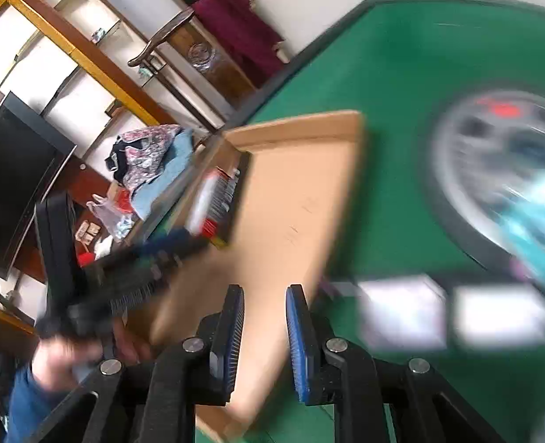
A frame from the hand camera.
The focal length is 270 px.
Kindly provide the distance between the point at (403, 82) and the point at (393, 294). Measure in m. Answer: 0.250 metres
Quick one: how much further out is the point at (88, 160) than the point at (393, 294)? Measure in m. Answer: 1.362 metres
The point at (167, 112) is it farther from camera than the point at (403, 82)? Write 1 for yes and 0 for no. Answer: 1
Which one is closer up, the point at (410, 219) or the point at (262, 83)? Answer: The point at (410, 219)
